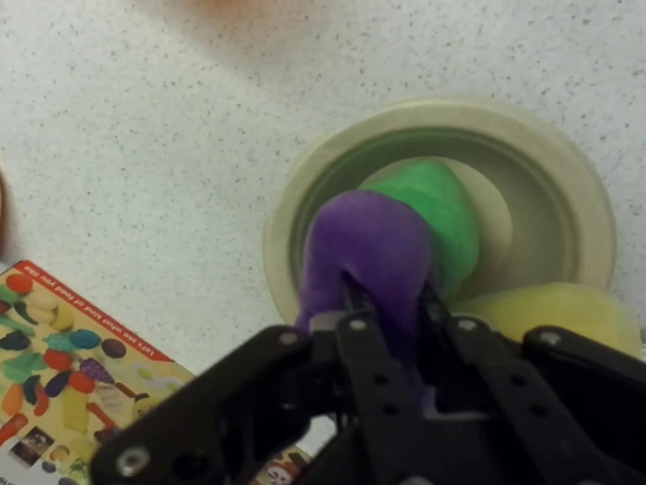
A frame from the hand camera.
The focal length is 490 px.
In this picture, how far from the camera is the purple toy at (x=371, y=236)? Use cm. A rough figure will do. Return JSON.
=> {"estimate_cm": 15}
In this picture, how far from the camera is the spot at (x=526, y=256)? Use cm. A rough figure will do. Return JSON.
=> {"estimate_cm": 24}
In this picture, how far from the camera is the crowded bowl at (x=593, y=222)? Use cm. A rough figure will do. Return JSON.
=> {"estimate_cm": 21}
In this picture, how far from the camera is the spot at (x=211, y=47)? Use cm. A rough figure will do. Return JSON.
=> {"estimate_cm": 24}
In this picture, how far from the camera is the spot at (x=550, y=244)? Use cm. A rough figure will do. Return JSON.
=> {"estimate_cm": 23}
